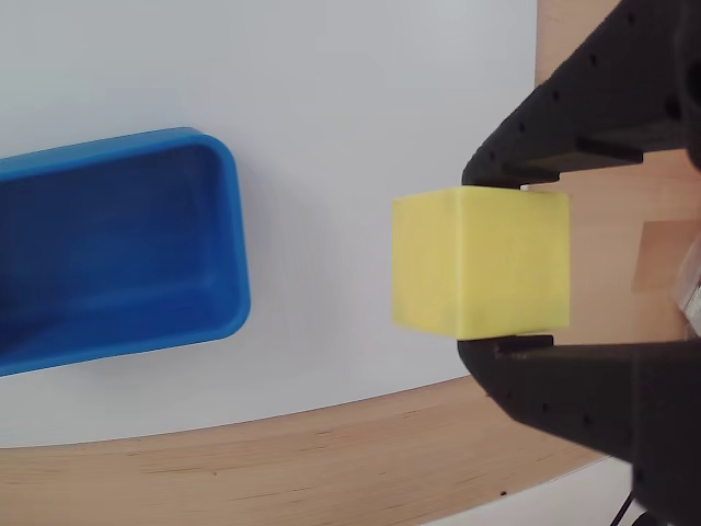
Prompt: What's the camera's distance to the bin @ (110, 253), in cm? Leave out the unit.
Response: 21.0

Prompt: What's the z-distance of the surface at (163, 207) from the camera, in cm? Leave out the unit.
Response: 21.0

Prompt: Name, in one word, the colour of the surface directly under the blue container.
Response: White

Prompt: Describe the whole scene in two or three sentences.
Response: A dark gripper on the right holds a yellow cube between its two jaws. To the left, an open blue container rests on a white surface. Light-coloured wood is visible along the bottom and right of the view.

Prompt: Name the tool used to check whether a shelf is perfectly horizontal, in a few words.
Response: A spirit level

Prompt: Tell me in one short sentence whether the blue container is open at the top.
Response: Yes, the blue container is open at the top.

